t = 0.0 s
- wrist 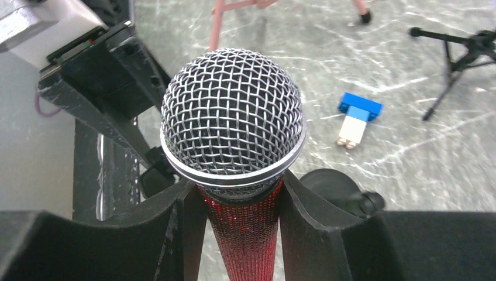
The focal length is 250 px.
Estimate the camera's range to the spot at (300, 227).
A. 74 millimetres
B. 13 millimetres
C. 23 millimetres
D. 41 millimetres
A
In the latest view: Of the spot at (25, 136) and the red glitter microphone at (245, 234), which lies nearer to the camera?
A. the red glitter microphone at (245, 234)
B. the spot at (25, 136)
A
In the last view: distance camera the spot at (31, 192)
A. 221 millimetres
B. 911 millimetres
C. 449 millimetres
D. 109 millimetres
C
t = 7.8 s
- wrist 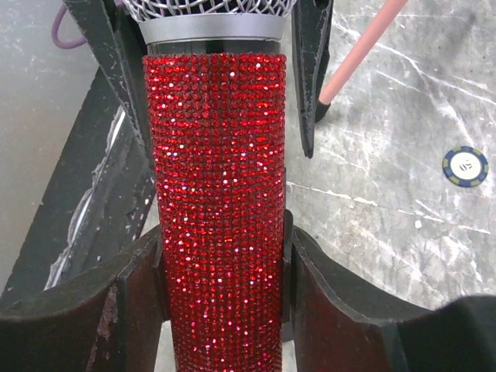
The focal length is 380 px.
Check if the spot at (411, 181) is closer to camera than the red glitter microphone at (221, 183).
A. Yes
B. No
B
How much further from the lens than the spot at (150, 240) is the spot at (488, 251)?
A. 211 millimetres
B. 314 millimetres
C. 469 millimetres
A
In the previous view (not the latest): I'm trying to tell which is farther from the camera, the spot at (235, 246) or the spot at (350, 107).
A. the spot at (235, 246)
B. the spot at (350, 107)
B
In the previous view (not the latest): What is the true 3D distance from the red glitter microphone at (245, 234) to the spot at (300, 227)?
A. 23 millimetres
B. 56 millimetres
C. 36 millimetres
B
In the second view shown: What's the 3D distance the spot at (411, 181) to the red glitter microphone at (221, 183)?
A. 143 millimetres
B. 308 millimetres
B
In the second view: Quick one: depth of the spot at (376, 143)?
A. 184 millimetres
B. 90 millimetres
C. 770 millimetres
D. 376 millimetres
D
